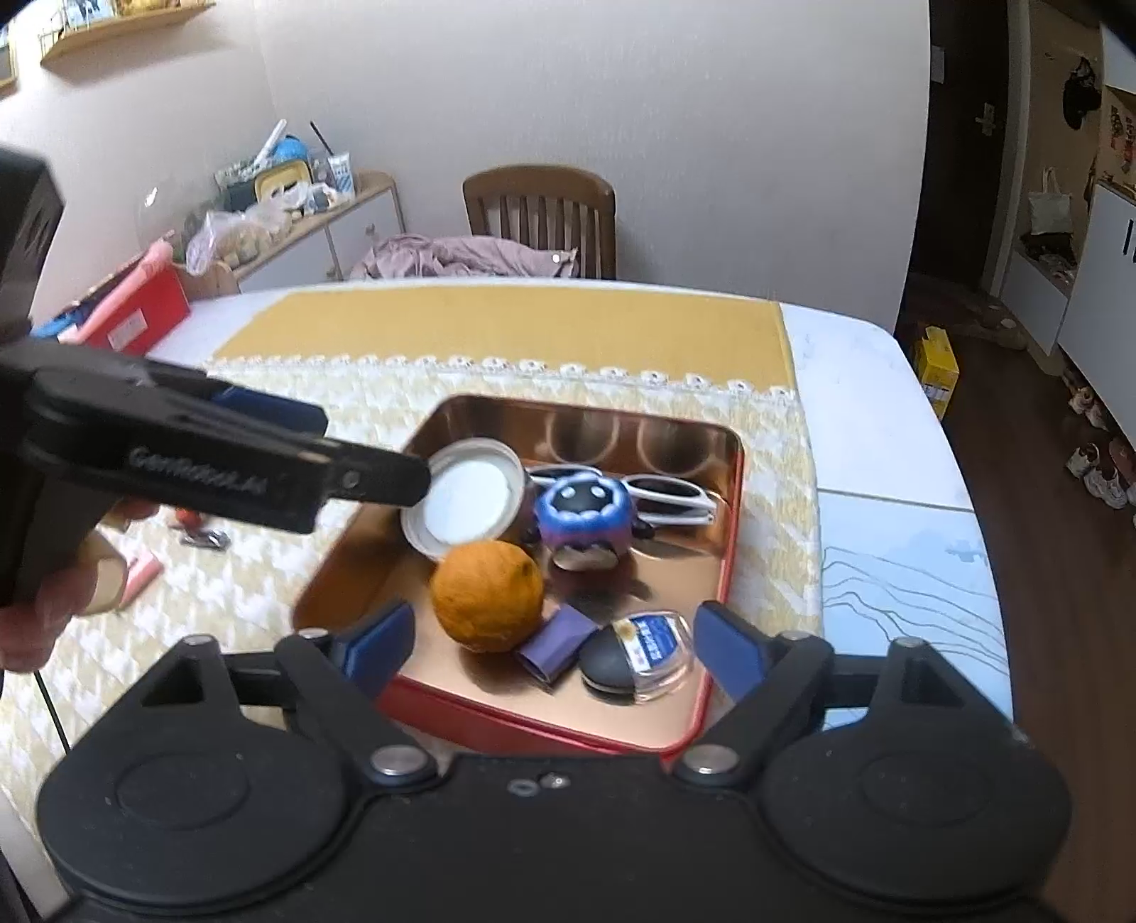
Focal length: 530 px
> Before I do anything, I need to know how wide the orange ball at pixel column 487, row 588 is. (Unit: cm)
about 5.1cm
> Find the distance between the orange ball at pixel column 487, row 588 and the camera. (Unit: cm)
about 22.6cm
